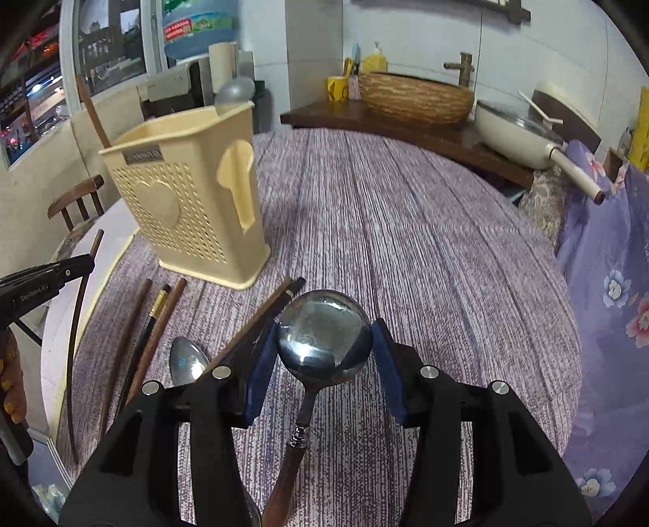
How far is the spot at pixel (376,238) from me, looking through this camera?
A) 17.9 inches
B) 29.8 inches
C) 10.8 inches
D) 6.5 inches
C

Is the spot at pixel (166,205) out past 3.3 inches from the camera?
A) No
B) Yes
B

What's the 3D distance the spot at pixel (368,379) to the spot at pixel (166,205)?
A) 8.1 inches
B) 24.8 inches
C) 4.6 inches
D) 14.2 inches
A

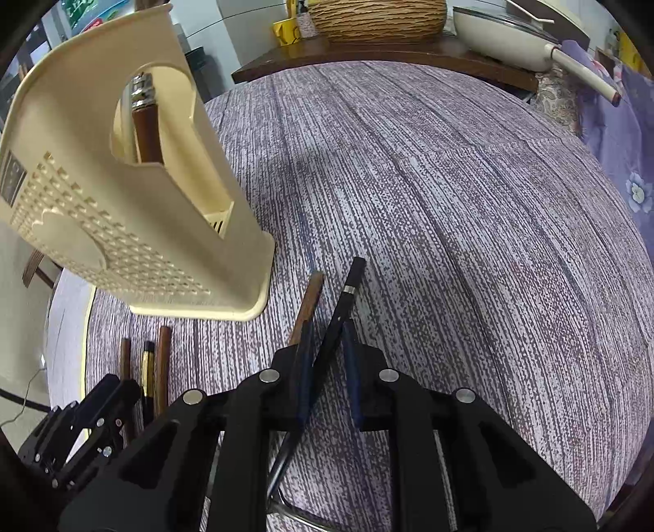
How far is the spot at pixel (147,219) from me, looking through this camera?
A) 2.5 inches
B) 4.3 inches
C) 7.5 inches
D) 13.1 inches
A

Is the spot at pixel (241,402) out past 3.9 inches from the camera?
A) No
B) Yes
A

What's the 3D distance the spot at pixel (147,219) to the spot at pixel (343,215)?
A) 4.9 inches
B) 2.8 inches
A

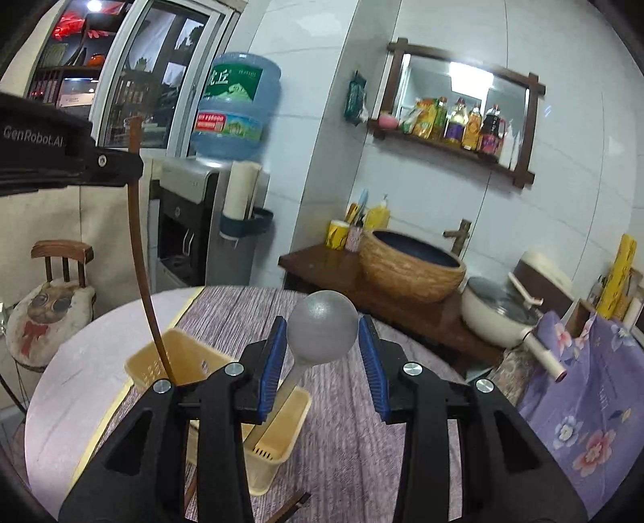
How far is the spot at pixel (480,415) from me, looking through this camera?
A) 1.3 inches
B) 2.0 inches
C) 3.1 inches
D) 4.8 inches
B

Is the spot at pixel (156,165) out past 10 inches from the camera?
A) Yes
B) No
A

What's the 3D distance the spot at pixel (207,242) to the spot at pixel (233,281)?
A) 3.0 inches
B) 9.3 inches
C) 5.3 inches
B

